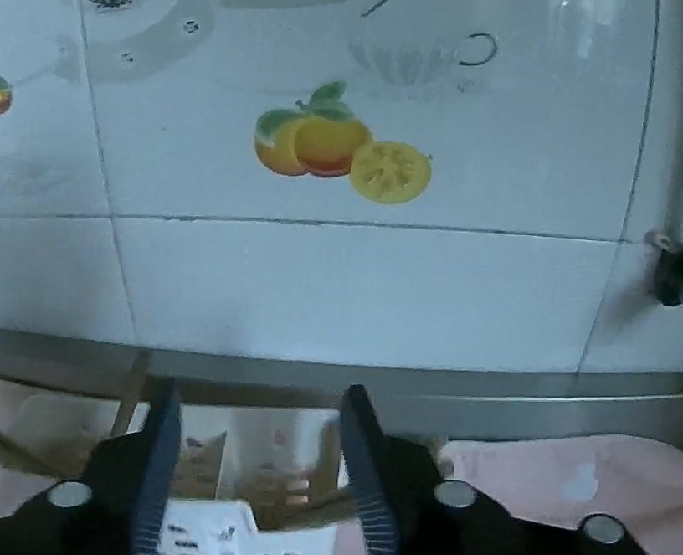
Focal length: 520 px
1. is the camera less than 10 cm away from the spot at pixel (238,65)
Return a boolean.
False
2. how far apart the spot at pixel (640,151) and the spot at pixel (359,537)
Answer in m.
0.331
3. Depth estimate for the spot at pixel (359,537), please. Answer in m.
0.361
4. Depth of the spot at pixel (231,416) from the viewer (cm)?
28.9
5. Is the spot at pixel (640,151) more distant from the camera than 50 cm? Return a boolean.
False
